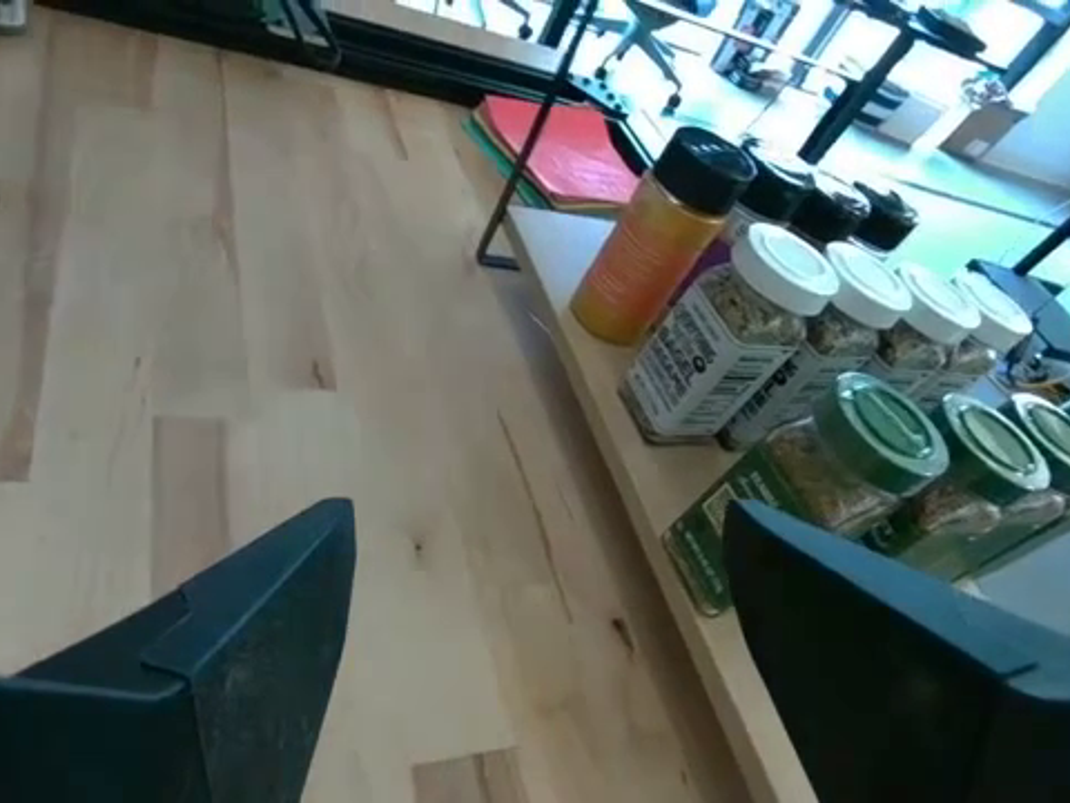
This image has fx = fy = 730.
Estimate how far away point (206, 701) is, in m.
0.061
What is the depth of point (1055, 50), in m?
3.765
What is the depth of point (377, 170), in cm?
51.6
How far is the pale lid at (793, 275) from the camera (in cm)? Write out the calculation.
True size: about 4.3 cm
Endpoints: (740, 238), (827, 300)
Apparent size = sqrt((827 - 740)^2 + (300 - 238)^2) = 107 px
Distance = focal length * true size / apparent size = 730 * 4.3 / 107 = 29.3 cm
